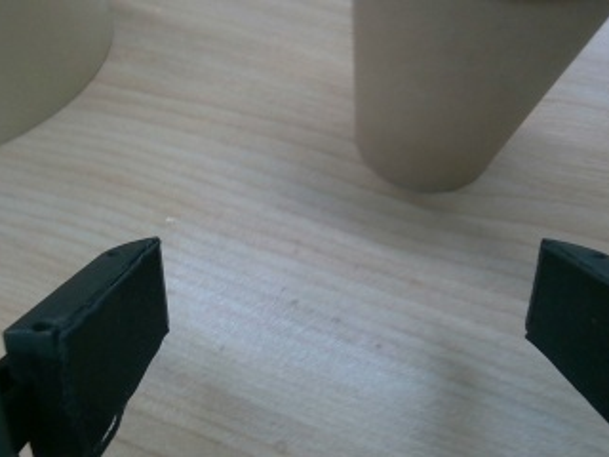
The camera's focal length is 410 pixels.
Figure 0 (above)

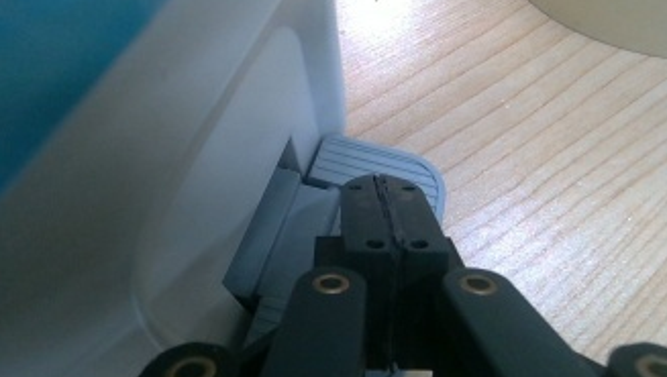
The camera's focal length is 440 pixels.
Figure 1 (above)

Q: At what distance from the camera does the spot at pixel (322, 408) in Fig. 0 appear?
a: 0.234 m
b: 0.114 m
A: b
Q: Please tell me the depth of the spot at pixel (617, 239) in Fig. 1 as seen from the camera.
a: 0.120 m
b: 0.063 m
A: a
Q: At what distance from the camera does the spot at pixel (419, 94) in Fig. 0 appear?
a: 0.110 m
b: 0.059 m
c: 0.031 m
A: a
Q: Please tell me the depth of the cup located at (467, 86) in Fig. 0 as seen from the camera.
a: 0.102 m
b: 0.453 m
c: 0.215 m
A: a
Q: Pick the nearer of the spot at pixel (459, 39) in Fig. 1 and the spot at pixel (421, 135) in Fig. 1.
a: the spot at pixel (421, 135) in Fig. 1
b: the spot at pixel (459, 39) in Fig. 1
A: a
